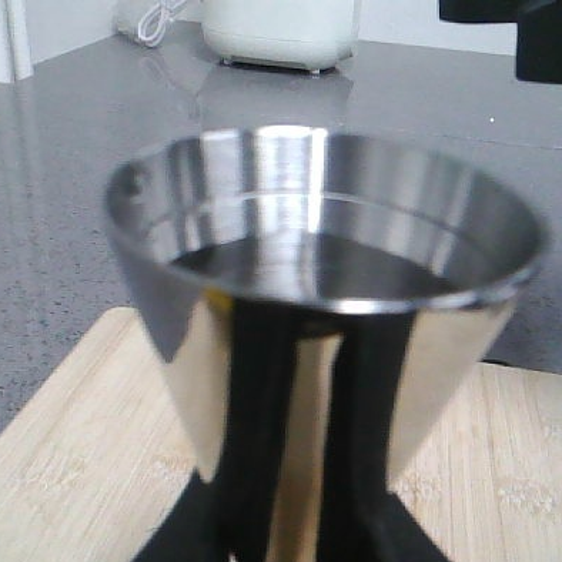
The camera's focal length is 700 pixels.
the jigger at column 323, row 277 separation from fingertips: 5 centimetres
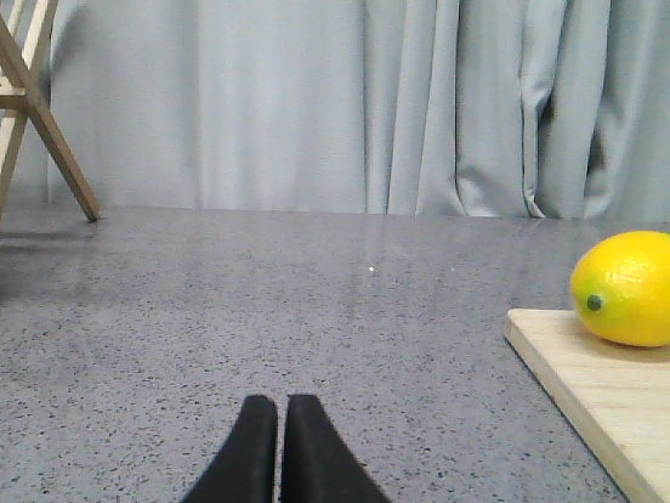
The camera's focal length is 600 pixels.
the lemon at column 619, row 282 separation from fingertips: 27 centimetres
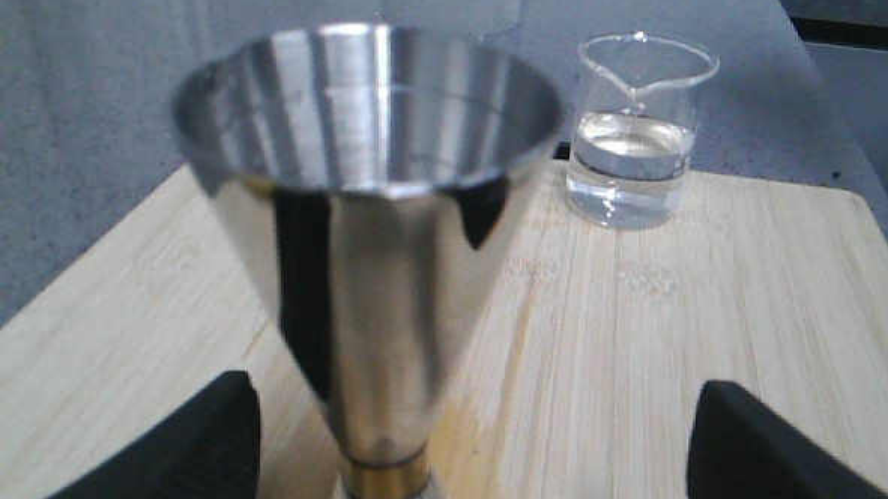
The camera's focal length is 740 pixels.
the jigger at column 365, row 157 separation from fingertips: 5 centimetres
